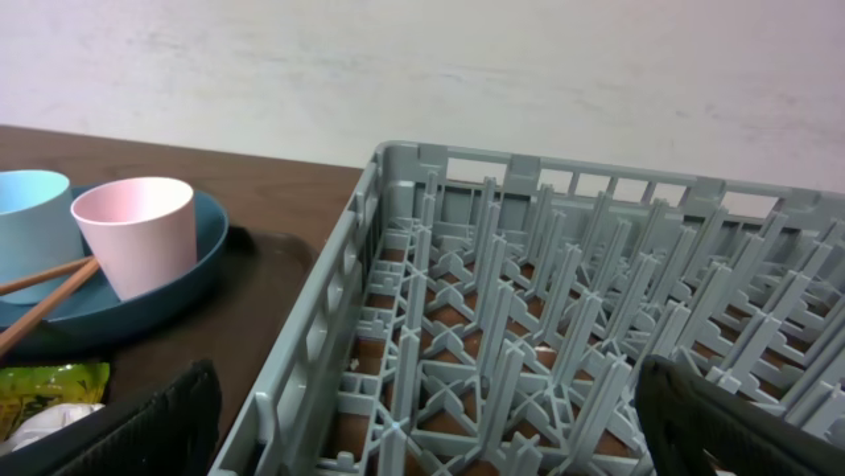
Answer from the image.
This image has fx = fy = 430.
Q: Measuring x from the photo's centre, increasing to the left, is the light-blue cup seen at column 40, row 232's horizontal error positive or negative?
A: Positive
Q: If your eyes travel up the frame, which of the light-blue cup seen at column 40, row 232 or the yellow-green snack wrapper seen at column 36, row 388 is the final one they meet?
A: The light-blue cup
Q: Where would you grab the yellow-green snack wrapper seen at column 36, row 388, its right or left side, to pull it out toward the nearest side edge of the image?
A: Left
